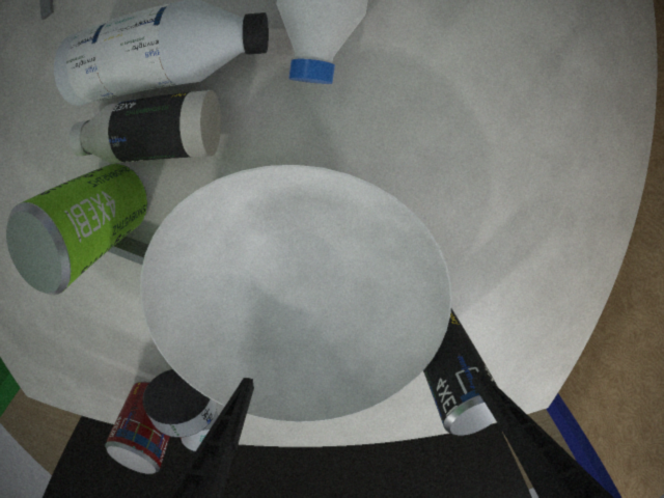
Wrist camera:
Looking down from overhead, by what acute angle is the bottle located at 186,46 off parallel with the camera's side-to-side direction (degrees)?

1

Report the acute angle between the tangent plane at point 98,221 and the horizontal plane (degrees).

90

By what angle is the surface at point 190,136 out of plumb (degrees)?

72

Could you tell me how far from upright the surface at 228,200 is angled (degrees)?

41

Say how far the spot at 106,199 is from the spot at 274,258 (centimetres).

15

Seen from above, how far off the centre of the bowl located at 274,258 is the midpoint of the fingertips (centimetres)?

5

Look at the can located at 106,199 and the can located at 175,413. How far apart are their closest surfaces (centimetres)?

18

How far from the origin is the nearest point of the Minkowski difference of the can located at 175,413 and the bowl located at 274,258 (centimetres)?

6

